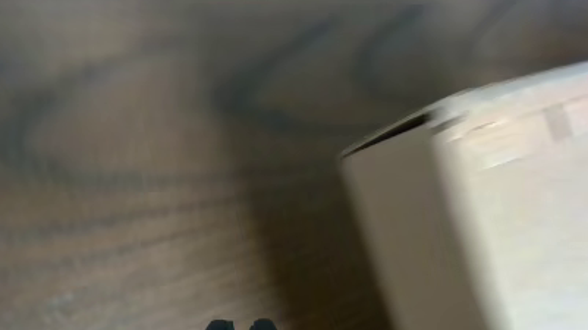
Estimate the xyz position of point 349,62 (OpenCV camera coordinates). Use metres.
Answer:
(0.034, -0.064, 0.305)

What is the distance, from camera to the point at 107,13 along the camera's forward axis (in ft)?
0.753

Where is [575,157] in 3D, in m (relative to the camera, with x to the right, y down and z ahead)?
(0.114, -0.003, 0.208)

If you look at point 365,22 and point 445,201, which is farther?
point 365,22

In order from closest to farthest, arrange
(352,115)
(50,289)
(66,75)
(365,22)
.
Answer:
1. (50,289)
2. (66,75)
3. (352,115)
4. (365,22)

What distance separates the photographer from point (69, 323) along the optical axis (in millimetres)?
186

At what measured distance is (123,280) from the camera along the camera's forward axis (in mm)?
201

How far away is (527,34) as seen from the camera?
16.38 inches

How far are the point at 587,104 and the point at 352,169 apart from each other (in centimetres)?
13.2

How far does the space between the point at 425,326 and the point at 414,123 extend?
6.2 centimetres

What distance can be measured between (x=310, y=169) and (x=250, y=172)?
3.8 centimetres

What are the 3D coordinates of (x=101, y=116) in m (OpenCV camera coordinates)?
(-0.090, -0.023, 0.215)

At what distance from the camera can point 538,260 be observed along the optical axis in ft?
0.607

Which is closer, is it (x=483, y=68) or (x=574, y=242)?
(x=574, y=242)

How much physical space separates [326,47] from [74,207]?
177 mm

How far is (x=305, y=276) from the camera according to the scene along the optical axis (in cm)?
25.0

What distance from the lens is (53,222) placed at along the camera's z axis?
19.2 cm

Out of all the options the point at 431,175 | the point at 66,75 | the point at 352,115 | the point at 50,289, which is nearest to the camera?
the point at 431,175

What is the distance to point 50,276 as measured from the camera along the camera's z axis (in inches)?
7.34

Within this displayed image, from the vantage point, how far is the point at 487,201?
17.5 centimetres

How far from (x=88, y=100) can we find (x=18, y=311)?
0.097m

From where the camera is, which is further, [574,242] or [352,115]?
[352,115]

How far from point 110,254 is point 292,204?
9.9 cm
